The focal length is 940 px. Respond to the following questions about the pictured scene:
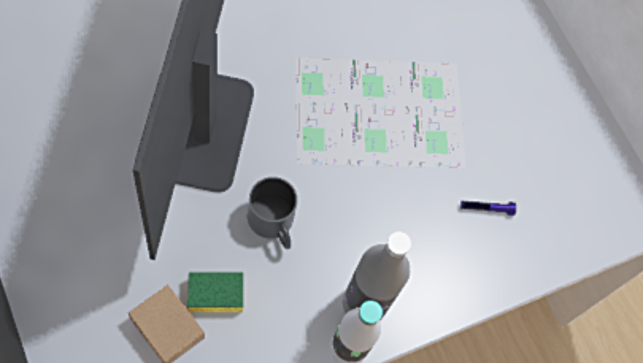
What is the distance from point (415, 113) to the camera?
1677 mm

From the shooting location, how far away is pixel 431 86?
5.584 ft

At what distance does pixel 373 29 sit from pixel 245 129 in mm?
321

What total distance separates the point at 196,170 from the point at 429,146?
1.350ft

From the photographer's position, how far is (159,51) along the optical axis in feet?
5.478

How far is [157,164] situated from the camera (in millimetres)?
1238

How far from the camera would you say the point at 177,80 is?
124.9 cm

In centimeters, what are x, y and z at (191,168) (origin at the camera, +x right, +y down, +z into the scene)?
(-22.0, -2.2, 157.8)

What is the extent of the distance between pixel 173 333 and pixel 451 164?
567 mm

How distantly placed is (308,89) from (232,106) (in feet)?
0.468

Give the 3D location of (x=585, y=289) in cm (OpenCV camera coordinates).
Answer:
(57.2, 23.4, 205.1)

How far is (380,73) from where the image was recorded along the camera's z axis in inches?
66.96

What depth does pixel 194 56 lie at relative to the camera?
1.355 meters

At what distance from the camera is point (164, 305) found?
145.2 cm

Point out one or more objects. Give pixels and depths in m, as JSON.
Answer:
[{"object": "box", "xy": [167, 325], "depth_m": 1.440}, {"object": "mug", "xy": [272, 206], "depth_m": 1.574}, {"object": "bottle", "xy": [356, 335], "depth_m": 1.340}, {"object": "monitor", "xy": [196, 76], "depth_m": 1.392}]
